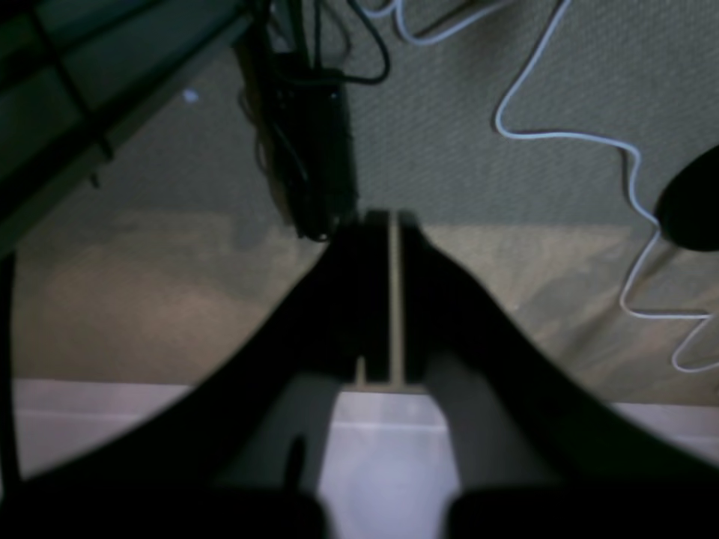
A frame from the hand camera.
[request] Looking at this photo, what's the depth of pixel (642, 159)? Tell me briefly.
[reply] 397 mm or so.
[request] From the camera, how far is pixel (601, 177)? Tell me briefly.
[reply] Somewhere near 409 mm.
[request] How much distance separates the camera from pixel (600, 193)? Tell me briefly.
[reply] Roughly 421 mm from the viewpoint.
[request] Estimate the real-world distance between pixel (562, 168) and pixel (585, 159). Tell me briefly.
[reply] Roughly 23 mm.
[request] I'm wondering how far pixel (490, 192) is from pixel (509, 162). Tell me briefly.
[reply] Best guess: 38 mm.
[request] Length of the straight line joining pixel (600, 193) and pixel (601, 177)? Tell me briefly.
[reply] Around 21 mm, point to point.
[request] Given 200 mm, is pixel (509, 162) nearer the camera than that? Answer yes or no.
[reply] no
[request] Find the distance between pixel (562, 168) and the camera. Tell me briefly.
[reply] Roughly 405 mm.
